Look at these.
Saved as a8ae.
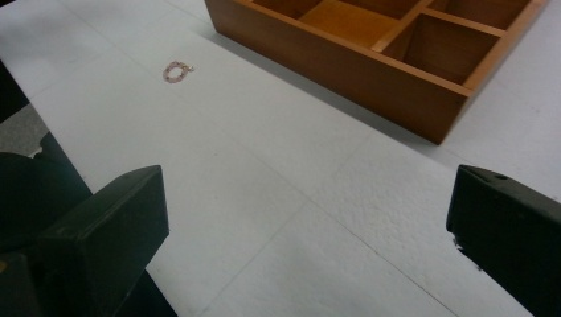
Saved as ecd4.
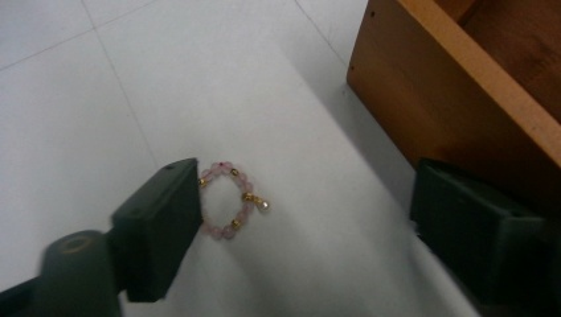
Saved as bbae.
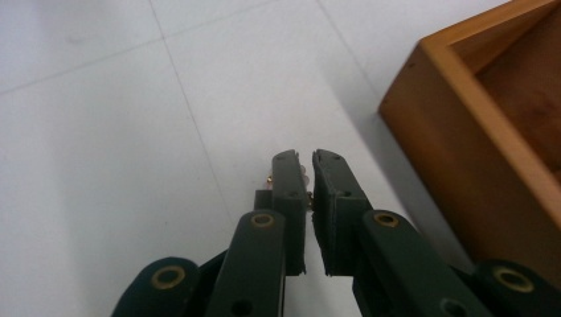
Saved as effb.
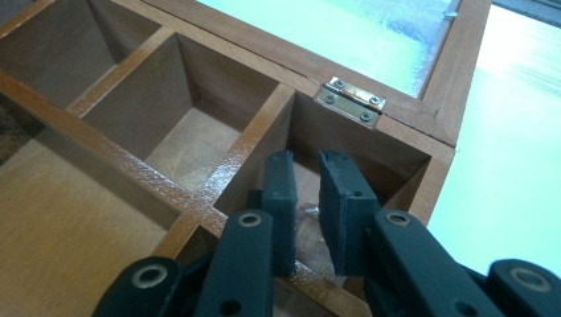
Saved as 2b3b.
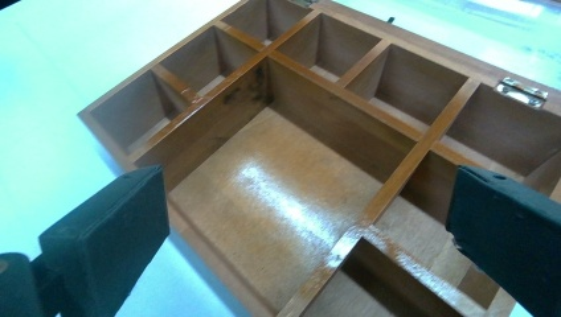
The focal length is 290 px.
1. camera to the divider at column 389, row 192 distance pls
147 millimetres
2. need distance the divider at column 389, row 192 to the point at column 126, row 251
122 millimetres
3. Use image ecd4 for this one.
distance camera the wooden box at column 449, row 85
74 millimetres
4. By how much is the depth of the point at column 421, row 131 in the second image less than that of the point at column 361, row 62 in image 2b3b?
99 millimetres
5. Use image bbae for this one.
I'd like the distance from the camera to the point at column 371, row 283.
66 millimetres
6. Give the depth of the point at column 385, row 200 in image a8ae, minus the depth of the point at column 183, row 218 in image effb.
100 millimetres
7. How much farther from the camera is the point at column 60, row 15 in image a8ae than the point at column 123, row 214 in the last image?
327 millimetres
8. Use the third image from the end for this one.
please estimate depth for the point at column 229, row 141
142 millimetres
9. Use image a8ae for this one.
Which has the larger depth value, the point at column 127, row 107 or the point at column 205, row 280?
The point at column 127, row 107
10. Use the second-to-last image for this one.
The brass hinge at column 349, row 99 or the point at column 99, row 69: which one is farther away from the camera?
The point at column 99, row 69
